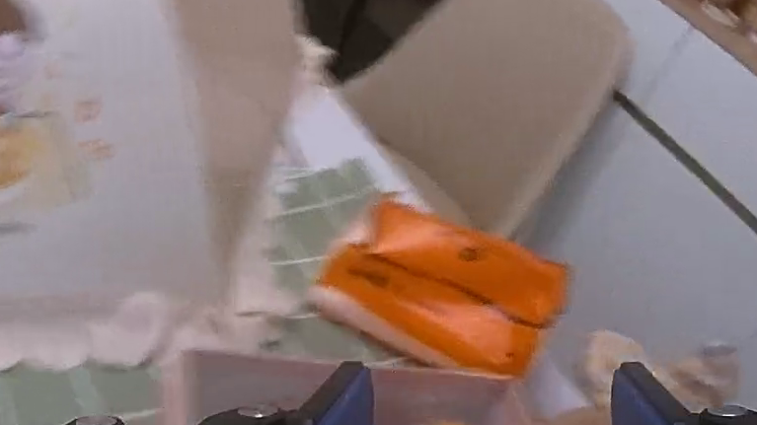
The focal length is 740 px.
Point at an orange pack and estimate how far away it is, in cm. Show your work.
Position in the image: (445, 294)
Edge pixels: (345, 246), (542, 337)
Apparent size = sqrt((542 - 345)^2 + (337 - 246)^2) = 217 px
Physical size: about 14.1 cm
Distance = focal length * physical size / apparent size = 740 * 14.1 / 217 = 48.1 cm
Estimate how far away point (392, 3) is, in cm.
177.4
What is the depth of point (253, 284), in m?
0.463
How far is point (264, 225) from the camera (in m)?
0.530
